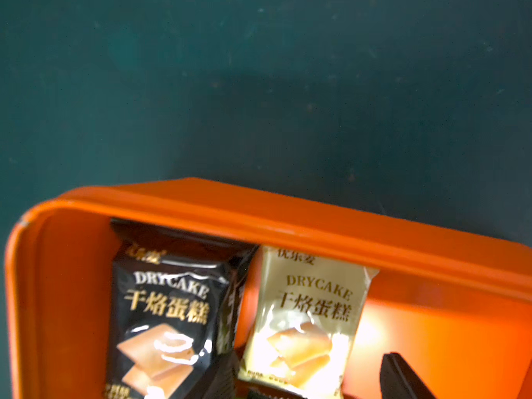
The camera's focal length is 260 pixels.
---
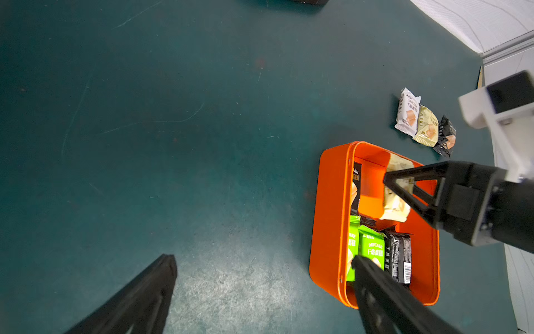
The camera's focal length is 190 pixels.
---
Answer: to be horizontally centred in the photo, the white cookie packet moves left.
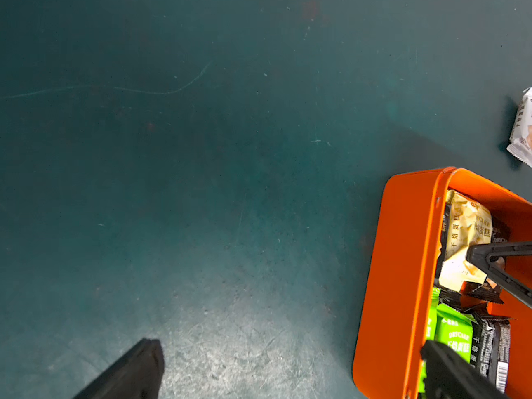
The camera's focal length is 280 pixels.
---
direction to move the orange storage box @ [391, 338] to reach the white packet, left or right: right
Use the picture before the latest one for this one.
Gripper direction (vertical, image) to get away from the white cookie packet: down.
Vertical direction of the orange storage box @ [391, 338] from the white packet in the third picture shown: down
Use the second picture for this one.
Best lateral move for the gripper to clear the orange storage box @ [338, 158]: left.
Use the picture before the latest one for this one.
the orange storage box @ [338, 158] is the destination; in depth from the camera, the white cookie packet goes closer
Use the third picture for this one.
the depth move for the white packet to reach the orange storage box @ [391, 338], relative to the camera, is closer
